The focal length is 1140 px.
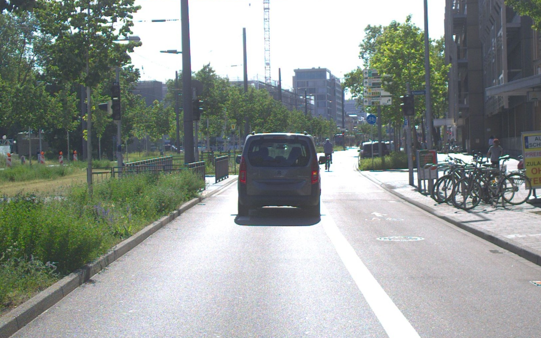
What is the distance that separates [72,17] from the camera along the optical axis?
78.2ft

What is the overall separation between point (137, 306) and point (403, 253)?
6356mm

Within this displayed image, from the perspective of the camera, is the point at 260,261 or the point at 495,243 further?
the point at 495,243

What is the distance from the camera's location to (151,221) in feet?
68.0

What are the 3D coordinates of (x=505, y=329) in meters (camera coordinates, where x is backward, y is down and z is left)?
(-9.72, 1.36, -2.00)

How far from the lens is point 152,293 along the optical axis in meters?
11.6

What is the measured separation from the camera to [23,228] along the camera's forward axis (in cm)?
1284

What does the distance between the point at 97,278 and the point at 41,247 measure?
2.36 ft

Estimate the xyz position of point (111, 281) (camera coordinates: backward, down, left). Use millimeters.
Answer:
(-12623, 1244, 1761)

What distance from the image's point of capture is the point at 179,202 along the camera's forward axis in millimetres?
23548

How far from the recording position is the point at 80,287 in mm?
11750

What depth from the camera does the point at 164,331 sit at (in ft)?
31.3

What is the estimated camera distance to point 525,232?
18.2 metres

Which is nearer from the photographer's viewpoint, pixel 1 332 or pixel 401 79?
pixel 1 332

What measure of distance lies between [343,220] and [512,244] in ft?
21.3

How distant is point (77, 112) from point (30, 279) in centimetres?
6530

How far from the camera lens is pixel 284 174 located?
23.7 metres

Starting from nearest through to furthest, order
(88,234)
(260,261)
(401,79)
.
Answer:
(88,234) → (260,261) → (401,79)

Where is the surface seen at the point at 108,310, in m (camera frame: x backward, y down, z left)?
(-10.44, 1.29, 1.49)

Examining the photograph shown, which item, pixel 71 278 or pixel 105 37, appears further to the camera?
pixel 105 37

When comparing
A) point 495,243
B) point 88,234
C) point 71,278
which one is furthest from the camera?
point 495,243

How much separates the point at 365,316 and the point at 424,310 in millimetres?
704

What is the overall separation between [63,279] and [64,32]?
41.0 ft
